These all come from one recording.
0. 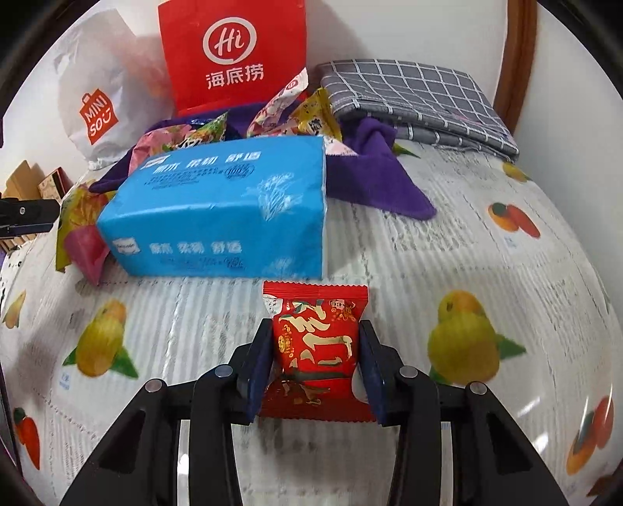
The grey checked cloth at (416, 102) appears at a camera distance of eleven inches.
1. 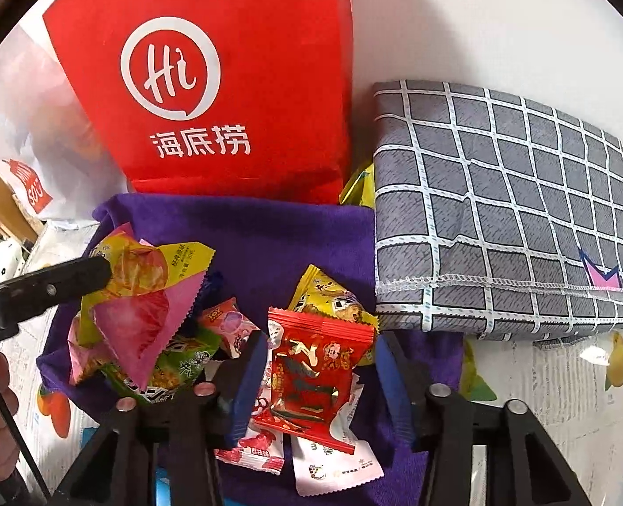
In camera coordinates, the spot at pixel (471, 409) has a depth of two inches.
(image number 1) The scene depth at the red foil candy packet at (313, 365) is five inches.
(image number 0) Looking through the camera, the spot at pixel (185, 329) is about five inches away.
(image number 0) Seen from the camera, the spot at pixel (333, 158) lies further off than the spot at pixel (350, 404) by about three inches.
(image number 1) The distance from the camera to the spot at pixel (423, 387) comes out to three inches.
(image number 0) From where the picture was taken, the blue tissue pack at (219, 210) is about four inches away.
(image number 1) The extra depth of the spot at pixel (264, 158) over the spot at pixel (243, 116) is one inch.
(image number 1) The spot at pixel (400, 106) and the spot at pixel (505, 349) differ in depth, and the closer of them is the spot at pixel (505, 349).
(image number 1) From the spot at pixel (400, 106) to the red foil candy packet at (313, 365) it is nine inches.
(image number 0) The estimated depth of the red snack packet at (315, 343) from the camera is four inches.
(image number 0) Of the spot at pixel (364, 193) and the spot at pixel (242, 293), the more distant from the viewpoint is the spot at pixel (364, 193).
